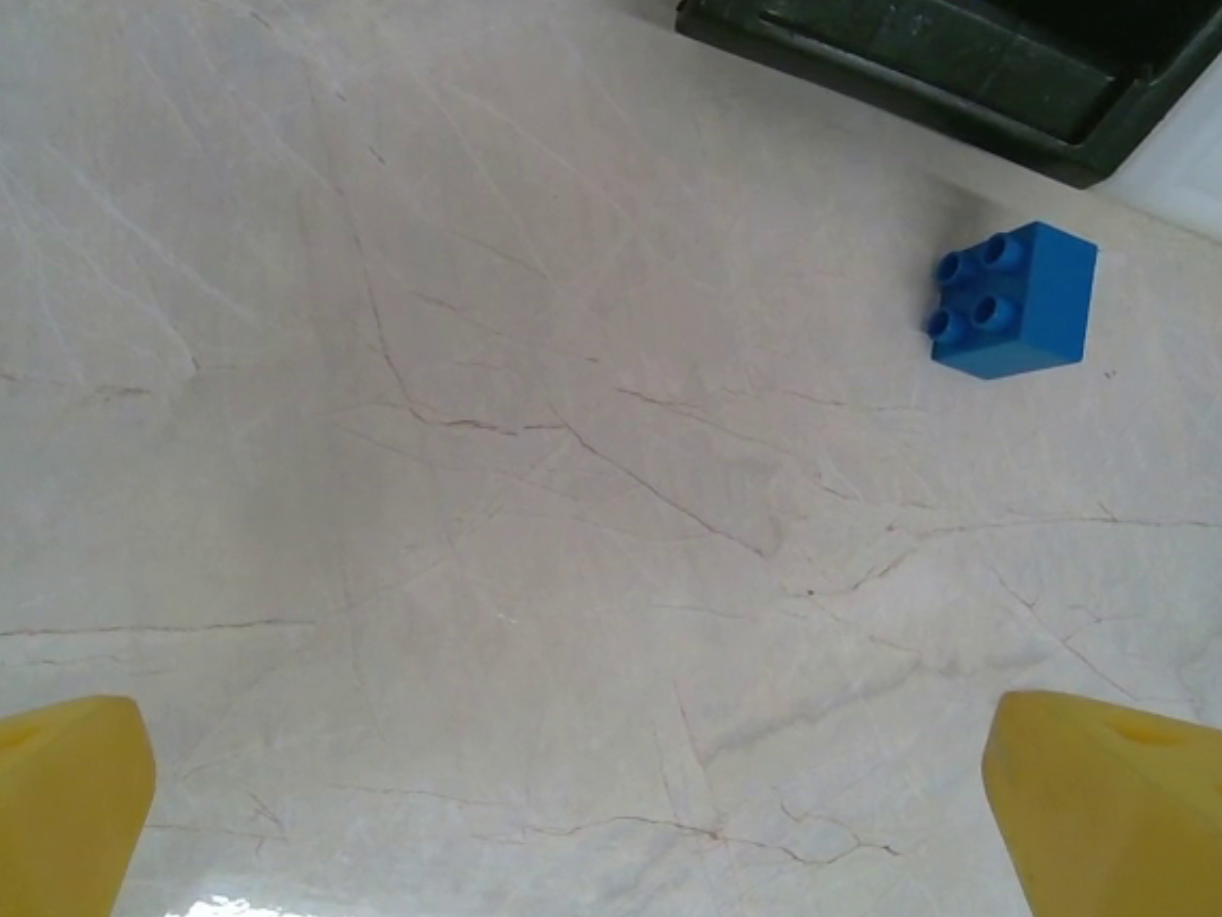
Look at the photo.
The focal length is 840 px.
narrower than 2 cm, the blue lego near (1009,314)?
nope

